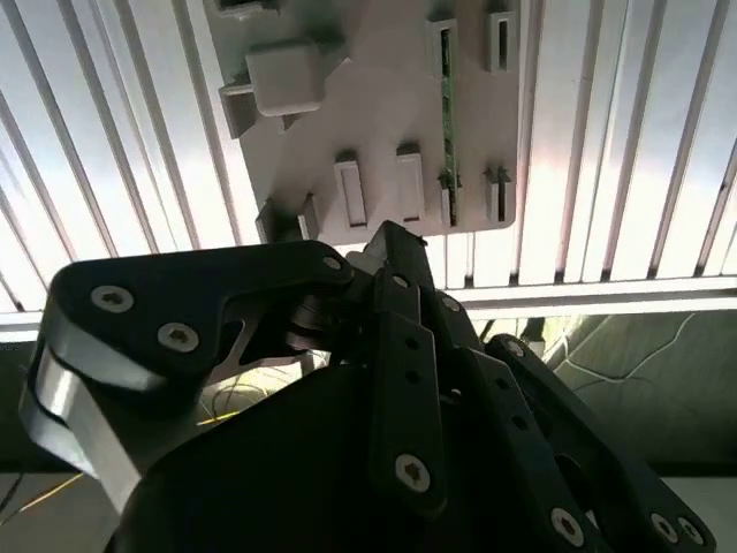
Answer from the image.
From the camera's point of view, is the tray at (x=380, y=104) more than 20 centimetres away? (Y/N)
Y
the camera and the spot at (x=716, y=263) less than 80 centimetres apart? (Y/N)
Y
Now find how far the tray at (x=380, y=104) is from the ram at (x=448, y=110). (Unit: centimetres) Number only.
4.9
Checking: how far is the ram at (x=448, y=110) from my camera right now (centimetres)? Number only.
31.3
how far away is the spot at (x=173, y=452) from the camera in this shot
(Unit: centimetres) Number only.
6.1
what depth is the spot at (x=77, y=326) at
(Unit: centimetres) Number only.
6.8
